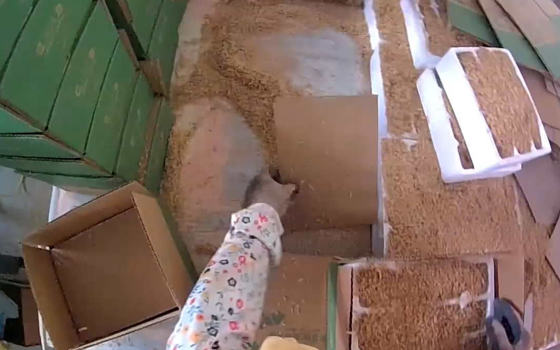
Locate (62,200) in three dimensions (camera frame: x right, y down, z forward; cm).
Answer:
(-48.5, 4.9, 58.7)

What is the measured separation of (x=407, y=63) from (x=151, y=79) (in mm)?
547

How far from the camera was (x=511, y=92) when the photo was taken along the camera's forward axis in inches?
19.09

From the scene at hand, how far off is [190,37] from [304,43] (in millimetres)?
281

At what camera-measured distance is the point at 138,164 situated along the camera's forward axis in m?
0.52

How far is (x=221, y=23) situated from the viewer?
73.2cm

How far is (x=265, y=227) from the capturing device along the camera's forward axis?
1.369ft

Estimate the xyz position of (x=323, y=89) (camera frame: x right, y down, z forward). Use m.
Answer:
(0.096, -0.191, 0.693)

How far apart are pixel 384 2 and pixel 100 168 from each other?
759 millimetres

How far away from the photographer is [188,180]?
61.5 cm

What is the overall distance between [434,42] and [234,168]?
0.51 m

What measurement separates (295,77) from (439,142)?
0.34 meters

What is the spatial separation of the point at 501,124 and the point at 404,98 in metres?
0.22

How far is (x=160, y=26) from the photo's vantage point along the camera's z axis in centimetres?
54.6

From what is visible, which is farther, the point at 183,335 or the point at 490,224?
the point at 490,224

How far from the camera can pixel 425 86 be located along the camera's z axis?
60.7cm

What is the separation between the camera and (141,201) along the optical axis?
1.605ft

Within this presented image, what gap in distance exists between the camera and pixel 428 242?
0.55 metres

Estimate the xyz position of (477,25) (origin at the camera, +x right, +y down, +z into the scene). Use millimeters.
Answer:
(477, -380, 613)
